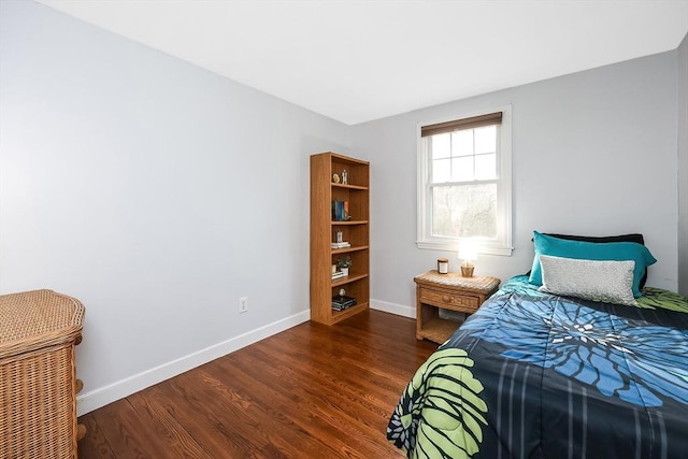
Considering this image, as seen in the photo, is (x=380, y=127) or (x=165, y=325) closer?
(x=165, y=325)

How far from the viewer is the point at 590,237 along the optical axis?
2348mm

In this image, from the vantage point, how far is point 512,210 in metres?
2.71

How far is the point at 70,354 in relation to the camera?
1229mm

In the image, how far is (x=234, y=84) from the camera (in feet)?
8.30

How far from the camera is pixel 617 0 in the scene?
63.2 inches

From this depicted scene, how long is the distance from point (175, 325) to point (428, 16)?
2.70 meters

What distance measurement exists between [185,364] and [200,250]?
87 cm

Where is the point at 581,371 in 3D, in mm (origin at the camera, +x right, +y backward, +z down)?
(851, -1043, 510)

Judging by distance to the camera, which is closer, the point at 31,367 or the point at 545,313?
the point at 31,367

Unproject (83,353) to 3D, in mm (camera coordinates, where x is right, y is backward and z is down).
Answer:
(-1571, -1750, 745)

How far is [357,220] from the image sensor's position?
361 cm

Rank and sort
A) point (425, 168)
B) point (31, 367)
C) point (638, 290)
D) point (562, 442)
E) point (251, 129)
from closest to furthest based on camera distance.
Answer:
point (562, 442), point (31, 367), point (638, 290), point (251, 129), point (425, 168)

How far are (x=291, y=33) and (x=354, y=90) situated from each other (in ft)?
3.19

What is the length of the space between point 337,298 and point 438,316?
1.16 m

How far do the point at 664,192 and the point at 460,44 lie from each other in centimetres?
186

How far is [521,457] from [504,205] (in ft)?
7.42

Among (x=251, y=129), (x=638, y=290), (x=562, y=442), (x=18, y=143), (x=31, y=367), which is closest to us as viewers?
(x=562, y=442)

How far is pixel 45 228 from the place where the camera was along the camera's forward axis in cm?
163

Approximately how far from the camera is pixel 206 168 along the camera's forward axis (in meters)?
2.34

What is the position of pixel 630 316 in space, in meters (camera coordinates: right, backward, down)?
(1.54, -1.56, 0.47)

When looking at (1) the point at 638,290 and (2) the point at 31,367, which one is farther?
(1) the point at 638,290

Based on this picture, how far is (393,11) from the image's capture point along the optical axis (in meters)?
1.68
